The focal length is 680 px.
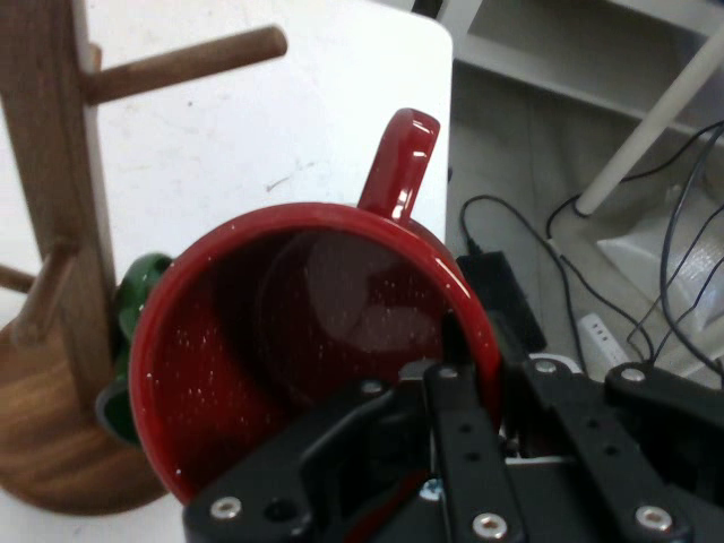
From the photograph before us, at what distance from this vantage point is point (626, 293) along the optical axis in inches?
50.77

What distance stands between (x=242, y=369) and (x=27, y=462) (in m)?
0.216

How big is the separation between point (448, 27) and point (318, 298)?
99.9 centimetres

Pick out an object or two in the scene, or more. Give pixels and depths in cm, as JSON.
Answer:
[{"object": "post", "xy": [45, 182], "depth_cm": 23.2}]

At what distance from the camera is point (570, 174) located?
141.5 cm

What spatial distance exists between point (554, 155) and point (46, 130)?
1.328 m

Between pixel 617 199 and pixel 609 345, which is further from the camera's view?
pixel 617 199

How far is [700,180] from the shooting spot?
147.4cm

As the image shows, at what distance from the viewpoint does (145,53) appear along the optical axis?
1.856ft

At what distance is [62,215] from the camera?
24.4 cm

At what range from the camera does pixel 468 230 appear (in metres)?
1.269

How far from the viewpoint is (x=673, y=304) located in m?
1.232

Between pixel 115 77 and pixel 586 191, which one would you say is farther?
pixel 586 191

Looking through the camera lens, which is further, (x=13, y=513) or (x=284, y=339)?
(x=13, y=513)

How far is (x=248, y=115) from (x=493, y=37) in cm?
79.8

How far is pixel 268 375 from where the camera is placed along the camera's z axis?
24.4cm

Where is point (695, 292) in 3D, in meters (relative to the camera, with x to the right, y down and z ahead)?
(0.593, 0.039, 1.233)

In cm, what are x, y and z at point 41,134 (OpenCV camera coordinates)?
(-10.1, -4.3, 21.7)
